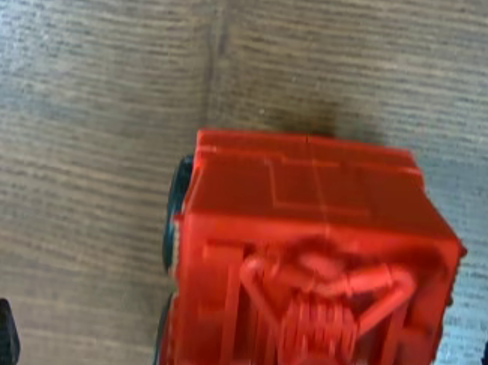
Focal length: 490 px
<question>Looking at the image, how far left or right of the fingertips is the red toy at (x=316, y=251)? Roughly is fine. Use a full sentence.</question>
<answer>Relative to the jaws, the side-to-side position of the red toy at (x=316, y=251) is 9 mm right.</answer>
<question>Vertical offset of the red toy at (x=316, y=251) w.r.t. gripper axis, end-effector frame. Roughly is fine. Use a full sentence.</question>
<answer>According to the wrist camera, the red toy at (x=316, y=251) sits relative to the claw's center line at 25 mm up.</answer>
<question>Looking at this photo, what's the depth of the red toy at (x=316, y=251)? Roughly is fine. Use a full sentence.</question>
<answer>The distance between the camera and the red toy at (x=316, y=251) comes out to 76 mm.</answer>
